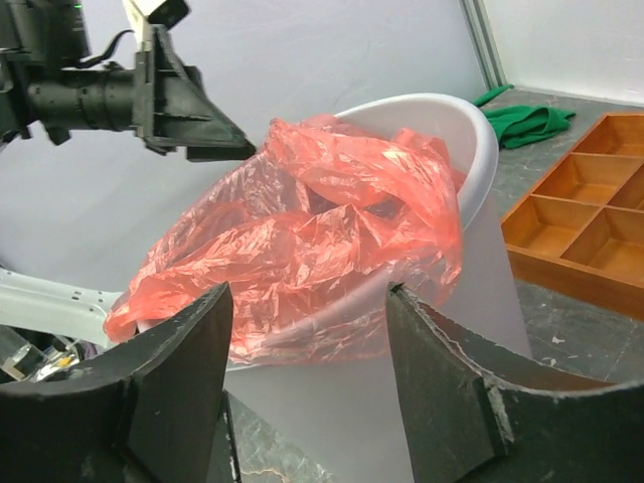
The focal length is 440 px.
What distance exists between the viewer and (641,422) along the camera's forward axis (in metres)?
0.04

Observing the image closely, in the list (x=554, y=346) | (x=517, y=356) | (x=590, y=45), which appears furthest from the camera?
(x=590, y=45)

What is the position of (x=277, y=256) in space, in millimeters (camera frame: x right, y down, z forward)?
(-20, 7, 195)

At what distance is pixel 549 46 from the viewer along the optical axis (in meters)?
0.74

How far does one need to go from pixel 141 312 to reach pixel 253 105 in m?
0.64

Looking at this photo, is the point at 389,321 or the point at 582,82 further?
the point at 582,82

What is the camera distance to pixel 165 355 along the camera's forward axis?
0.274ft

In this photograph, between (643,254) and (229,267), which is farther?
(643,254)

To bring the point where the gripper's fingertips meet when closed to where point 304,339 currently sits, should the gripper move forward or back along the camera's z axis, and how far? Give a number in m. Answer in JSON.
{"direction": "forward", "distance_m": 0.028}

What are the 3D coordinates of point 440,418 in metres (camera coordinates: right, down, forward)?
(0.024, 0.035, 0.087)

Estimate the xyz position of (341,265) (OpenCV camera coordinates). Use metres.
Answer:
(0.008, 0.010, 0.184)

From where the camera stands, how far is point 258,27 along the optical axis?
2.462 feet

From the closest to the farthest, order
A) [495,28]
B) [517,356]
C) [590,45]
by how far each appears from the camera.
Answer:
[517,356]
[590,45]
[495,28]

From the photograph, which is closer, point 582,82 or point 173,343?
point 173,343

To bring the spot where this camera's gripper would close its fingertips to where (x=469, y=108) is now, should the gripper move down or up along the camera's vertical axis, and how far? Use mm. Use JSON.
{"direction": "up", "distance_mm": 95}

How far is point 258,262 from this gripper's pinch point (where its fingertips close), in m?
0.06

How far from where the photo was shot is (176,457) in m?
0.09

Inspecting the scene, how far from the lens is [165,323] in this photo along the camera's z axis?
4.13 inches

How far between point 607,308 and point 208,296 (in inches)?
16.48

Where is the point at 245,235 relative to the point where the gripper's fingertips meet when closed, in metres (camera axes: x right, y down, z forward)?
(-0.032, -0.020, 0.059)

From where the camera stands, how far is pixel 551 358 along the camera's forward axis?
404 mm

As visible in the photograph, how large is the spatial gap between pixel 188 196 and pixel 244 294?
68.8 cm

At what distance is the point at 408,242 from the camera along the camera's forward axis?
184 mm

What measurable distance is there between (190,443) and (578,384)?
0.258ft

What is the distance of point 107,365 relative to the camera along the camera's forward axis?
0.08 m

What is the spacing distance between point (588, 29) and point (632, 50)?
76mm

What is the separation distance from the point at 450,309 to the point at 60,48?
1.288ft
